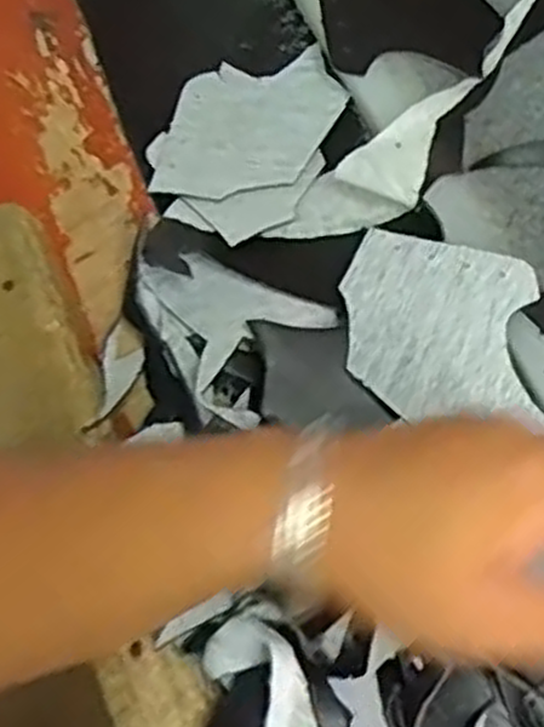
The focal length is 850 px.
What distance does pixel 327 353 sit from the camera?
1.468ft

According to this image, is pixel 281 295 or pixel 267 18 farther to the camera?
pixel 267 18

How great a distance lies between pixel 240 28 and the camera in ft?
1.83

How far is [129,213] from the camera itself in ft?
1.71

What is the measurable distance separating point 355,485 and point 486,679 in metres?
0.19

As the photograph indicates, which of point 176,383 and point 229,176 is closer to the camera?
point 176,383

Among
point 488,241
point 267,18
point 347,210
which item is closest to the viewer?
point 488,241

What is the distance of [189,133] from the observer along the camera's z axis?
0.53 meters

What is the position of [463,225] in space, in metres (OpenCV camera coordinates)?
(0.104, -0.075, 0.451)

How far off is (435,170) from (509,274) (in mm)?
73

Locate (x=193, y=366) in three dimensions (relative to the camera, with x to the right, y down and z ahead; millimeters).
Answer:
(-39, -1, 450)

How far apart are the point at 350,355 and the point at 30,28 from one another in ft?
1.05

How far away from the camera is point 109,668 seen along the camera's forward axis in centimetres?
40.2

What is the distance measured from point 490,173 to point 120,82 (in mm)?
252

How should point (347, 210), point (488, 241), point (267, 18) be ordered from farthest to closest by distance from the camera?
point (267, 18), point (347, 210), point (488, 241)

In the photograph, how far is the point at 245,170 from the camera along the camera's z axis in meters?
0.51

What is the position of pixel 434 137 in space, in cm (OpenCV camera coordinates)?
(9.1, -12.9, 46.7)

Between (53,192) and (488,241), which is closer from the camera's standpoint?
(488,241)

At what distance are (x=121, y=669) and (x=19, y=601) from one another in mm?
102

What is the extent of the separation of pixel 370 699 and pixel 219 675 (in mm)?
70

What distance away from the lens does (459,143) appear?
462mm

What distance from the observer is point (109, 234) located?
51.9 centimetres

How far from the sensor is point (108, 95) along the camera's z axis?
0.55 meters
